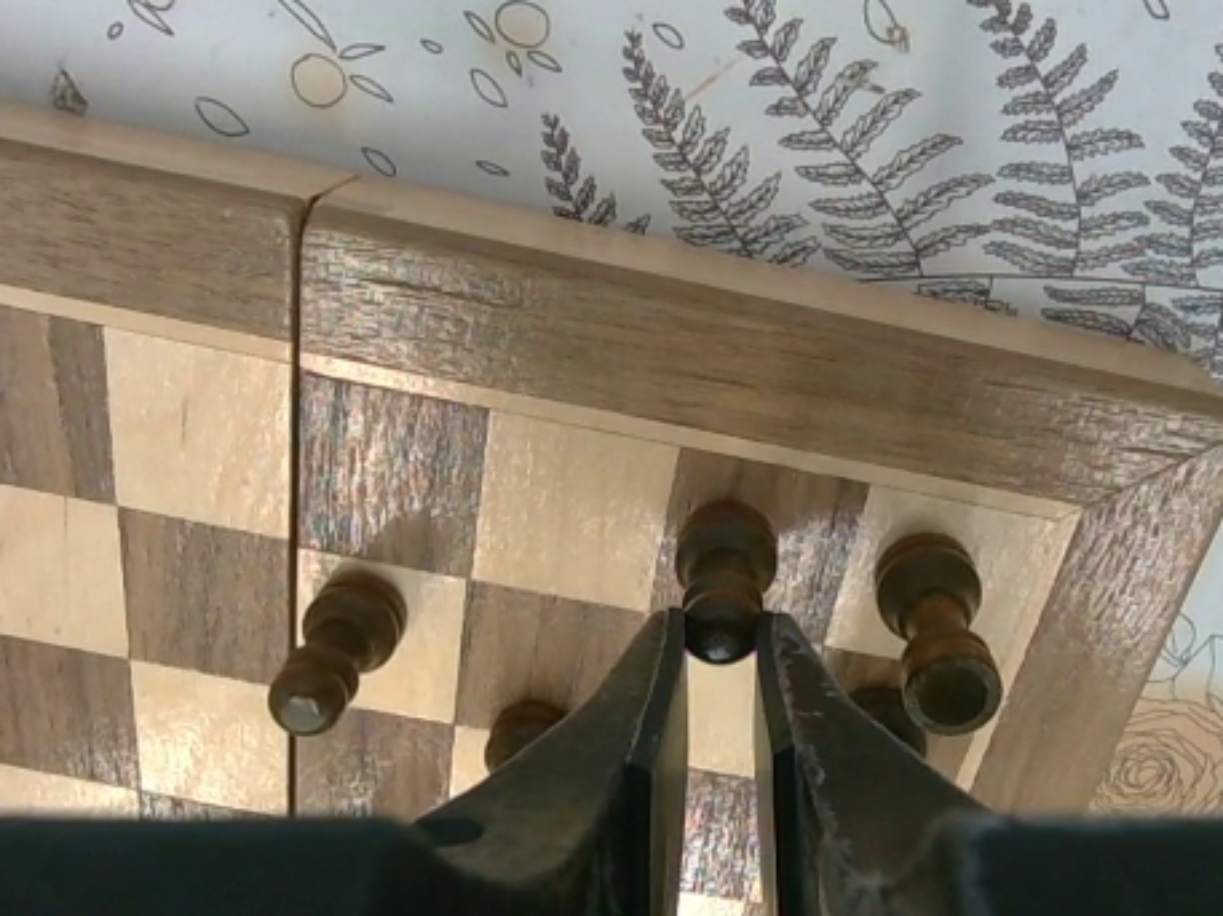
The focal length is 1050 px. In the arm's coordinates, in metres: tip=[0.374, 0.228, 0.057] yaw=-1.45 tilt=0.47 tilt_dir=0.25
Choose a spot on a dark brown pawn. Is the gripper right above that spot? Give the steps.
Dark brown pawn: at (357, 617)
Where the gripper would land: (715, 643)
Offset right in the picture ≈ -0.057 m
Offset up in the picture ≈ -0.004 m
Picture right, in the arm's axes = (cos(yaw), sin(yaw)) = (cos(-1.45), sin(-1.45)) = (0.121, -0.993)
Picture up, in the arm's axes = (-sin(yaw), cos(yaw)) = (0.993, 0.121)
Move = offset right * picture right + offset up * picture up = -0.057 * (0.121, -0.993) + (-0.004) * (0.993, 0.121) = (-0.011, 0.056) m
Target = tip + move = (0.374, 0.228) + (-0.011, 0.056) = (0.363, 0.284) m
Distance to move = sqrt((-0.011)^2 + 0.056^2) = 0.057 m
Lined up (within 0.02 m)? 0.057 >= 0.02, so no
